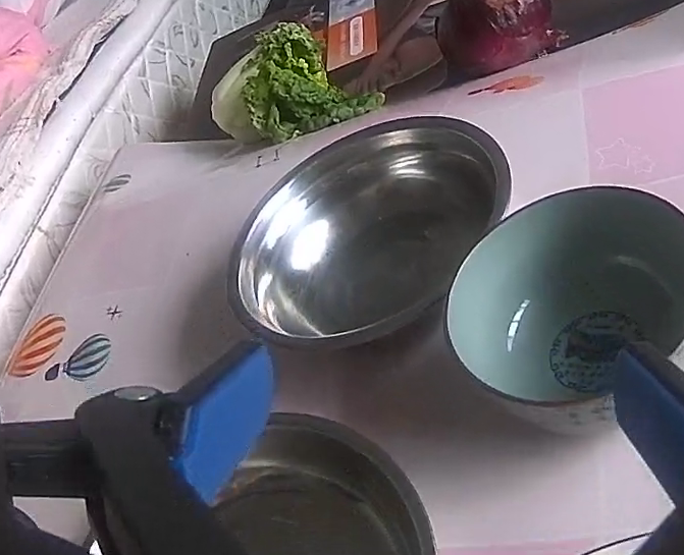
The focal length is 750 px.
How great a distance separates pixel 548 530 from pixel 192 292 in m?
0.312

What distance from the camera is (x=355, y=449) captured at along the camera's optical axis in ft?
1.085

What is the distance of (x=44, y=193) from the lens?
2.580 ft

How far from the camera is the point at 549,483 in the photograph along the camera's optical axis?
316 mm

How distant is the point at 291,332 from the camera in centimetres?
42.1

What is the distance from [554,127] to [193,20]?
0.831 meters

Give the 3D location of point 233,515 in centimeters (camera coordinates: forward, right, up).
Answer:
(37.4, -5.7, -12.2)

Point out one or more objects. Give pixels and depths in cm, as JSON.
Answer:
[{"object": "smooth ceramic bowl", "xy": [573, 307], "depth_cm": 34.6}]

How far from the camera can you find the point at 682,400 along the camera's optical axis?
98 mm

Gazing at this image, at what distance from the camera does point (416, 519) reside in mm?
293

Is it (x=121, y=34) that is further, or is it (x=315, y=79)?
(x=121, y=34)

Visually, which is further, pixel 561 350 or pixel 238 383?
pixel 561 350

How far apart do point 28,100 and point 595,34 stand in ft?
2.108

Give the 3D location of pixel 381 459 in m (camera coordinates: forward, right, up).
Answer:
(0.322, 0.016, -0.079)

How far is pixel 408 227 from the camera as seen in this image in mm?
446

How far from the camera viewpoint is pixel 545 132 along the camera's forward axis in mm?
463

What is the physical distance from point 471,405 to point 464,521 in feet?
0.200
